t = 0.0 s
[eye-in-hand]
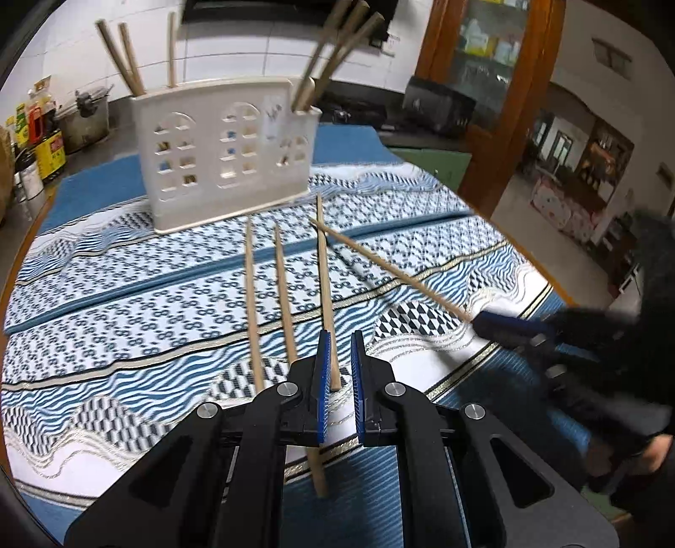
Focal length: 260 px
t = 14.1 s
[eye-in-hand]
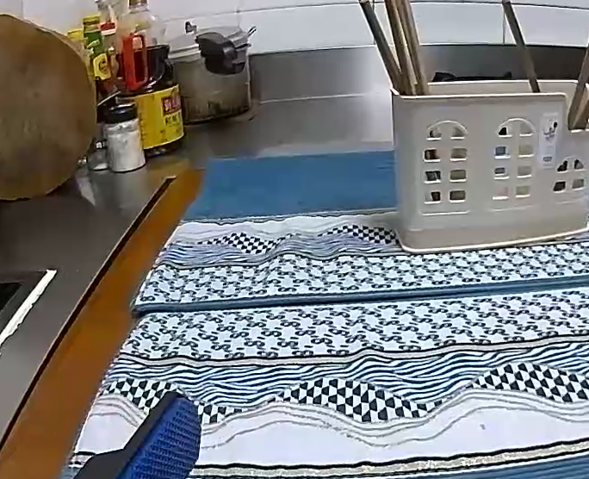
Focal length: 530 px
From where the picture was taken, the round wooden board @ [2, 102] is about 74.1 cm away.
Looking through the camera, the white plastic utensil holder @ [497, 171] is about 43.5 cm away.
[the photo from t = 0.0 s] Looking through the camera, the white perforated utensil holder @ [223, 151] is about 20.5 cm away.
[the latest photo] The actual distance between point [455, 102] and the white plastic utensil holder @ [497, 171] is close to 7.7 cm.
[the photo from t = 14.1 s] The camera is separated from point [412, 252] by 46.9 cm.
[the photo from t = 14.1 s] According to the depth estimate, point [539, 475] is 24.2 cm from the camera.
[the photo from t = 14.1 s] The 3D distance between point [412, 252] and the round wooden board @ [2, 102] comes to 68.3 cm.
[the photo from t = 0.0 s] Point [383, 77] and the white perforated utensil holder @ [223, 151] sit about 128.7 cm from each other.
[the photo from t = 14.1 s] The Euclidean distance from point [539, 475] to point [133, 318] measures 33.5 cm.
